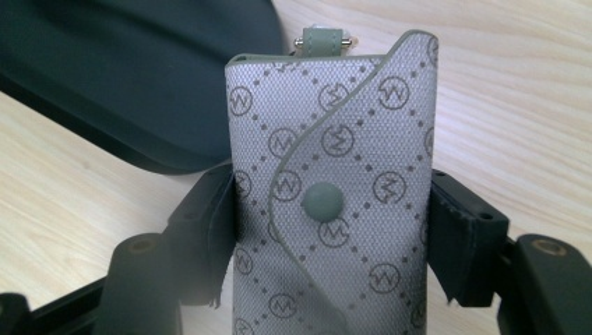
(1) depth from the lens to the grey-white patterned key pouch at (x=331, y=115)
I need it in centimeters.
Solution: 7.7 centimeters
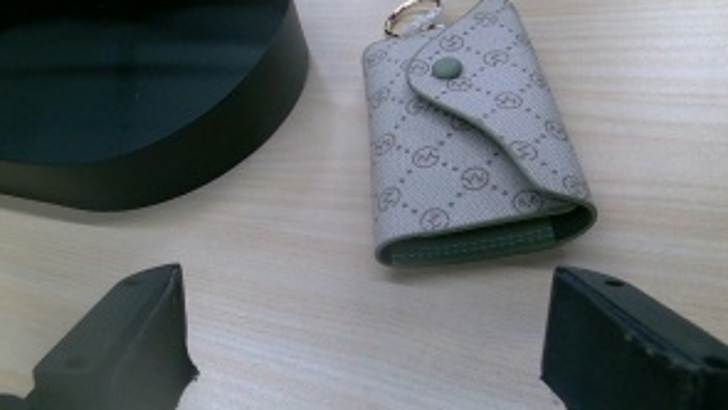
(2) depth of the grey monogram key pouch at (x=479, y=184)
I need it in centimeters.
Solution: 16.3 centimeters
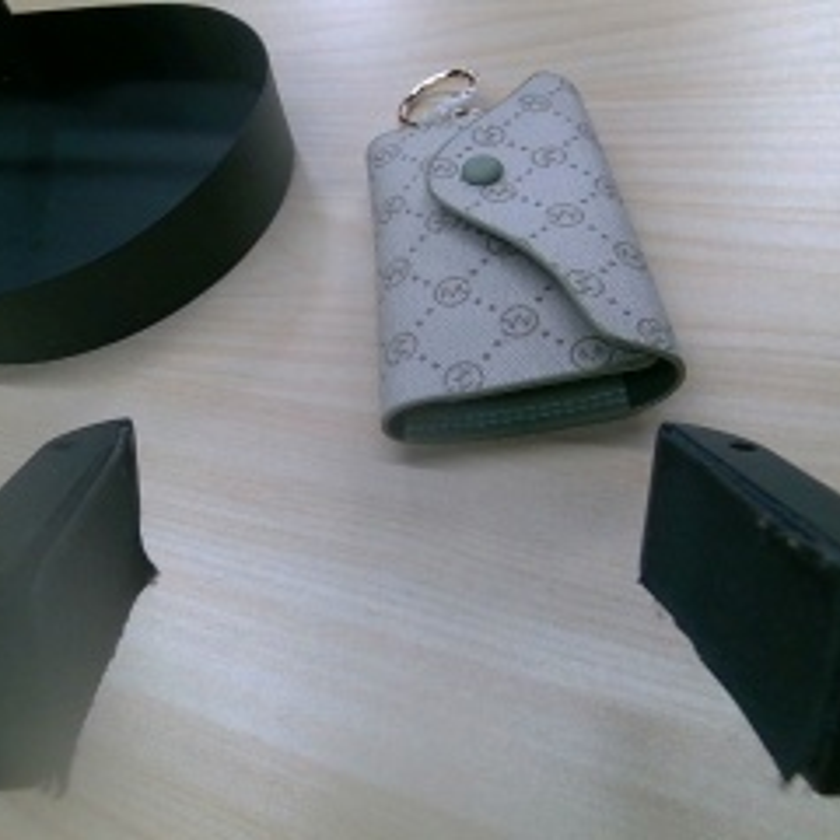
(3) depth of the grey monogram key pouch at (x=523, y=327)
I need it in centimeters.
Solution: 16.9 centimeters
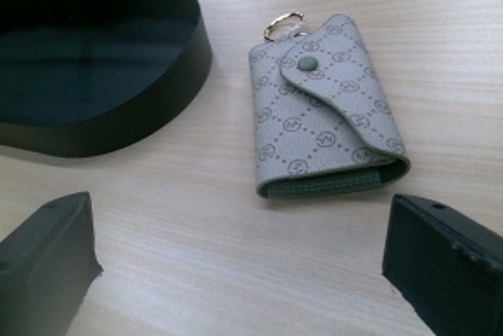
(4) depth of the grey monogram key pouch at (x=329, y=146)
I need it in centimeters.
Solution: 16.6 centimeters
